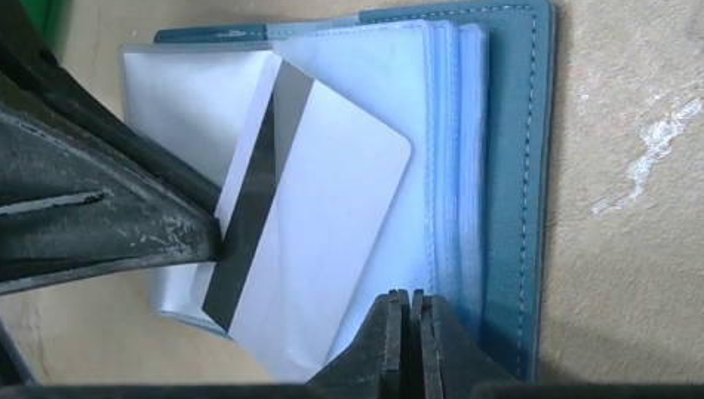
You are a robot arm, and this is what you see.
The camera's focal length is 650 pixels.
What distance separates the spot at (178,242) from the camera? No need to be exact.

Roughly 20 centimeters.

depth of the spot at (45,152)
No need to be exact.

Roughly 19 centimeters.

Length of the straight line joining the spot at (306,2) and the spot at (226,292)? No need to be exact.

Roughly 9 centimeters.

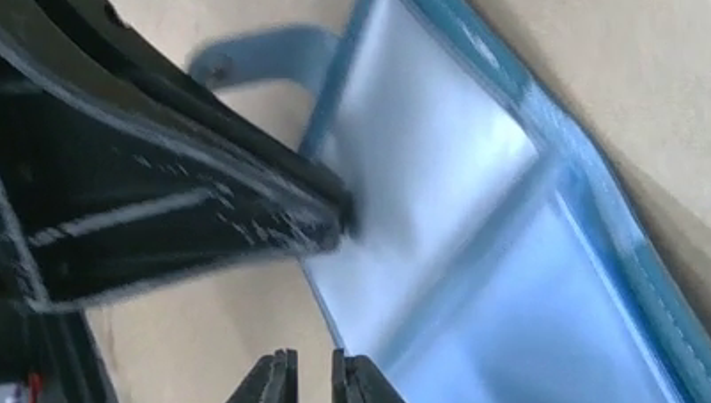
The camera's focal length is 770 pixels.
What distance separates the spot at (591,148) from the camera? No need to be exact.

Roughly 15 centimeters.

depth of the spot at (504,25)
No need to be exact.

Roughly 17 centimeters.

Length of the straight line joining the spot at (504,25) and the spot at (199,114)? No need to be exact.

Roughly 8 centimeters.

